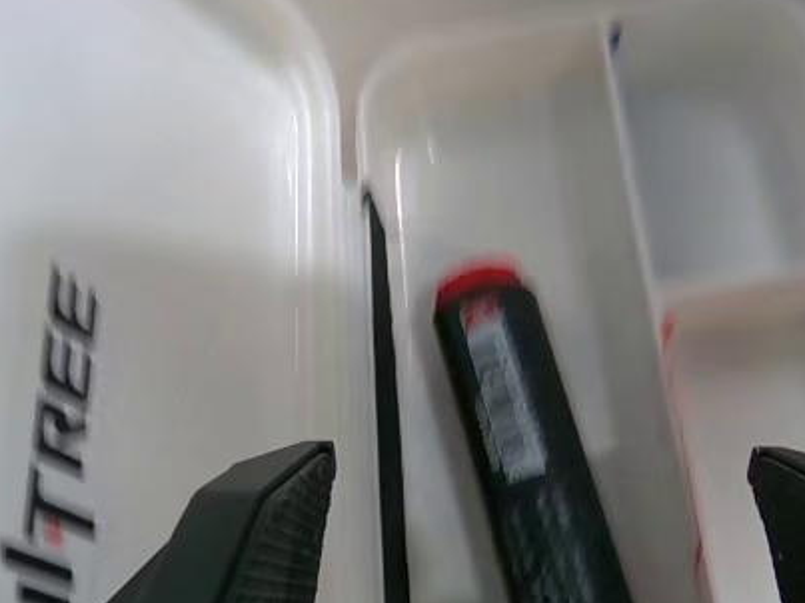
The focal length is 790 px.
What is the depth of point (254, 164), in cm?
13.5
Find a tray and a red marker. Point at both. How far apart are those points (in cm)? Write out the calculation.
Tray: at (772, 354), depth ~ 13.3 cm
Red marker: at (550, 584), depth ~ 11.6 cm
Gap across the image ~ 5.2 cm
Depth gap = 13.3 - 11.6 = 1.7 cm
Straight-line distance = sqrt(gap across the image**2 + depth gap**2) = sqrt(5.2**2 + 1.7**2) = 5.5 cm
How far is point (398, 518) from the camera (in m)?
0.133
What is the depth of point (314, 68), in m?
0.151
